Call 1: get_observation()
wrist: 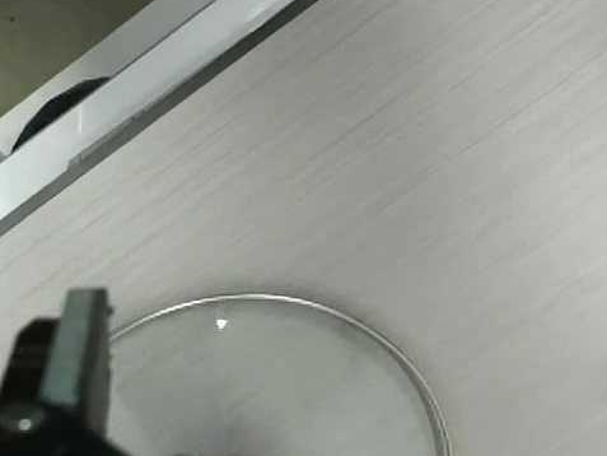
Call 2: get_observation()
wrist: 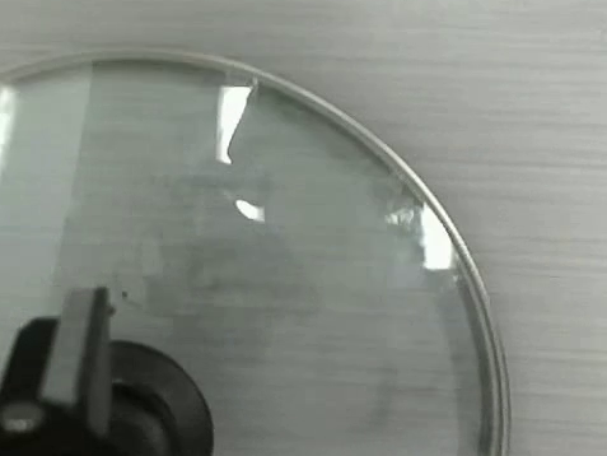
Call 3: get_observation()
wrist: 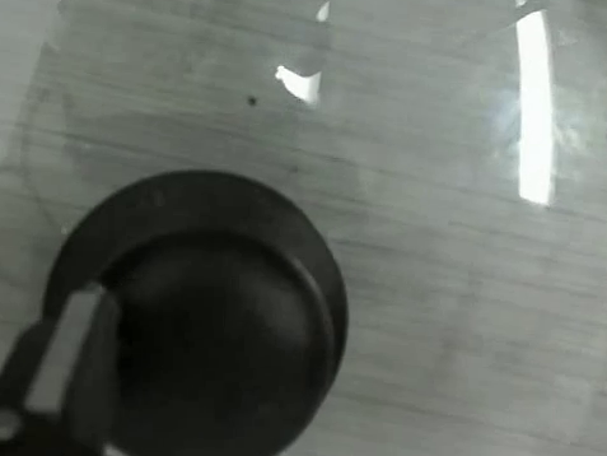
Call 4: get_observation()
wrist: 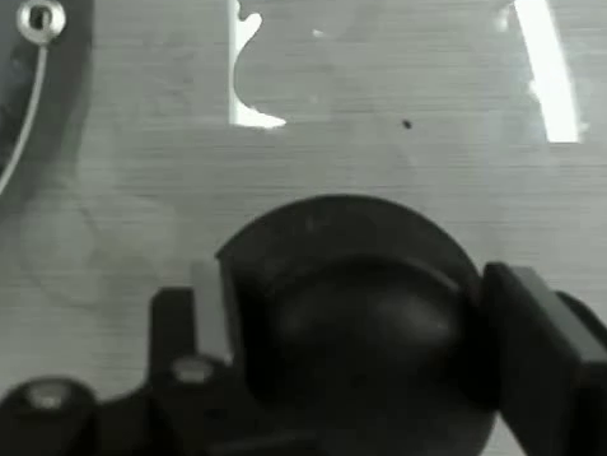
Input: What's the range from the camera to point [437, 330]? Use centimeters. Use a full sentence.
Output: The z-distance from the camera to point [437, 330] is 15.8 centimeters.
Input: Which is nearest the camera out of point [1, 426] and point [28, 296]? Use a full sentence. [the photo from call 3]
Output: Measured from the camera, the closer of point [1, 426] and point [28, 296] is point [1, 426].
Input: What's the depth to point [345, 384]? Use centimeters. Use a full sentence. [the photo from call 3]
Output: Point [345, 384] appears at a camera distance of 23.1 centimeters.
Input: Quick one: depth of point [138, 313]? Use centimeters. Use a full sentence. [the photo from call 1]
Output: Point [138, 313] has a depth from the camera of 50.4 centimeters.
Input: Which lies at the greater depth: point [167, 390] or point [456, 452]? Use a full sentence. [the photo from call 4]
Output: In terms of distance to the camera, between point [167, 390] and point [456, 452] the larger belongs to point [456, 452].
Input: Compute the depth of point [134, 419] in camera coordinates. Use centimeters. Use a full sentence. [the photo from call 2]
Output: The range from the camera to point [134, 419] is 27.5 centimeters.
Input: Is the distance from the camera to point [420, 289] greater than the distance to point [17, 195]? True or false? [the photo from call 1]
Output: false
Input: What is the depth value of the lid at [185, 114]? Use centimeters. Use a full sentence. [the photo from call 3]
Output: Measured from the camera, the lid at [185, 114] is 21.5 centimeters away.
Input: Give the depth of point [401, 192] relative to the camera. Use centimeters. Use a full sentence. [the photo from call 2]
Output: Point [401, 192] is at a depth of 32.0 centimeters.
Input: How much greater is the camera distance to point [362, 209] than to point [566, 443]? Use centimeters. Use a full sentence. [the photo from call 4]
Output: The extra depth of point [362, 209] over point [566, 443] is 3.6 centimeters.
